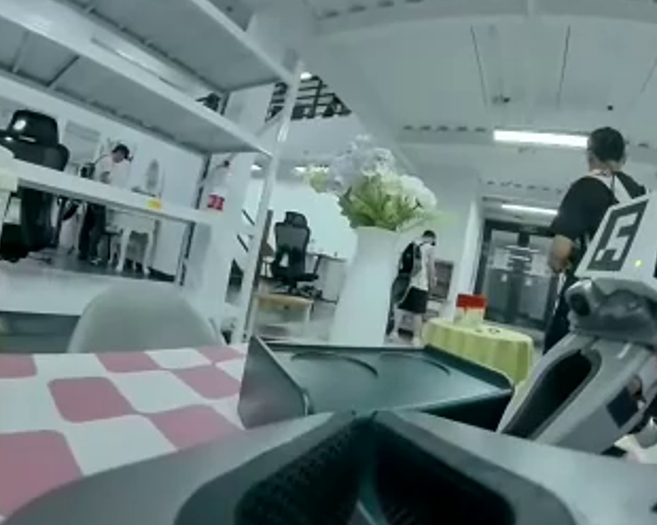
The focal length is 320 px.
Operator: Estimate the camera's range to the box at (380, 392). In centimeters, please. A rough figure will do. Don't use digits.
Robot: Twenty-five centimetres.
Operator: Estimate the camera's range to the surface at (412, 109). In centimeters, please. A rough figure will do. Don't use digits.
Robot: Three hundred forty-six centimetres.
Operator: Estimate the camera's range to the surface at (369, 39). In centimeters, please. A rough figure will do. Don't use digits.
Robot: Two hundred forty-two centimetres.
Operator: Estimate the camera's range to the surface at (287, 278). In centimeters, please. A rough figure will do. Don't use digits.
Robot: Three hundred seventy-one centimetres.
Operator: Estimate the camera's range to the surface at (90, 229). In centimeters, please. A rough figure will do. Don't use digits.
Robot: Three hundred forty-eight centimetres.
